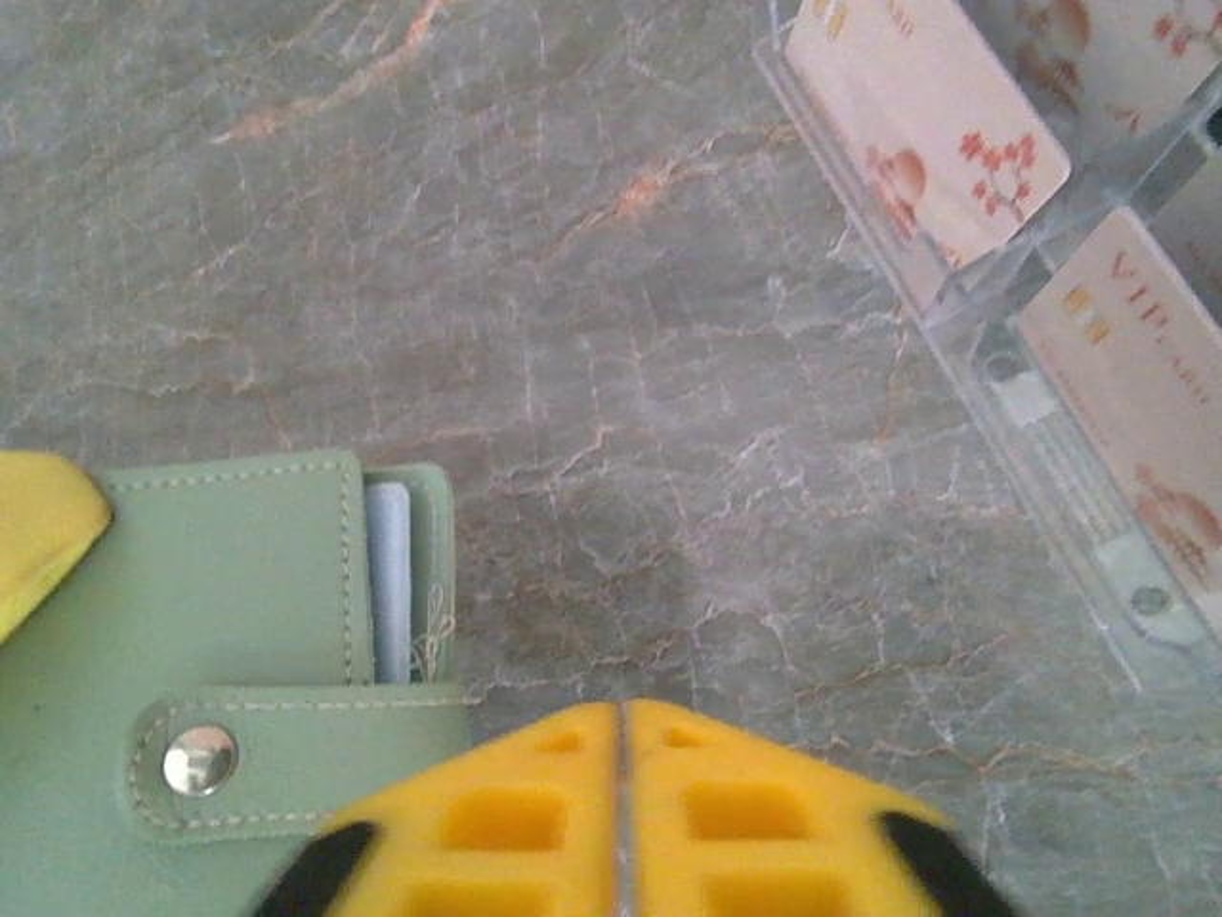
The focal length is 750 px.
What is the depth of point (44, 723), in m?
0.121
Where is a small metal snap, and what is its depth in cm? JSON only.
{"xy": [201, 759], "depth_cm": 11.4}
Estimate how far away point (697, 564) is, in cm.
20.4
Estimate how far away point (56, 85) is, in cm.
33.4
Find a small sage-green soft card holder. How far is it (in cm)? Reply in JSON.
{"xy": [214, 610], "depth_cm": 12.8}
